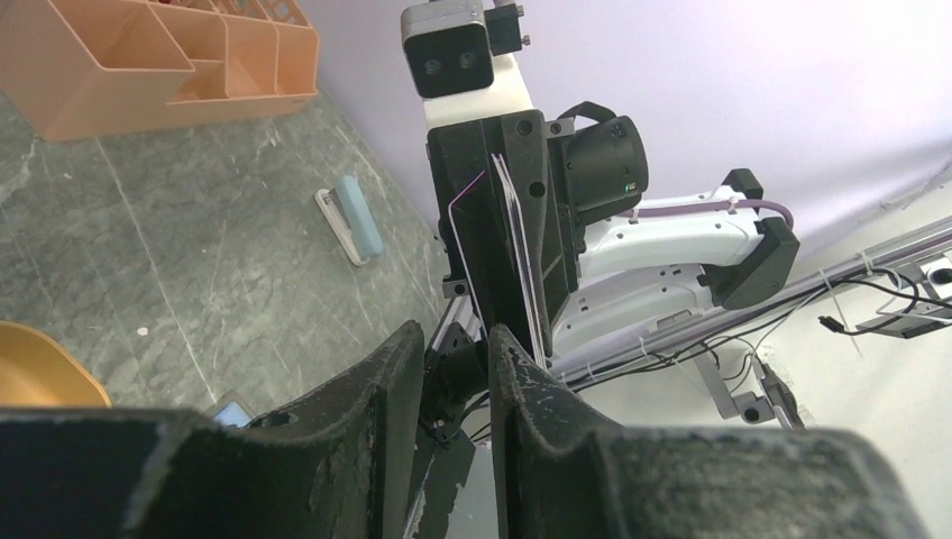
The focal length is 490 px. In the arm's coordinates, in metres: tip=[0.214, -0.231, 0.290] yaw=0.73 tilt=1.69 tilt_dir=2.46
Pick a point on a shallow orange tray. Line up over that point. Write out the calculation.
Shallow orange tray: pixel (44, 378)
Spot straight below the gripper: below the image
Gap right in the image: about -0.060 m
Gap up in the image: about 0.070 m
Image right, in the arm's axes = (cos(yaw), sin(yaw)) = (cos(0.73), sin(0.73)) = (0.745, 0.667)
Image up, in the arm's axes = (-sin(yaw), cos(yaw)) = (-0.667, 0.745)
Move = gap right * image right + gap up * image up = -0.060 * (0.745, 0.667) + 0.070 * (-0.667, 0.745) = (-0.091, 0.012) m
Target = tip + move = (0.214, -0.231) + (-0.091, 0.012) = (0.123, -0.219) m
Distance to move = sqrt((-0.091)^2 + 0.012^2) = 0.092 m
Lined up to begin with (within 0.02 m)? 0.092 >= 0.02, so no
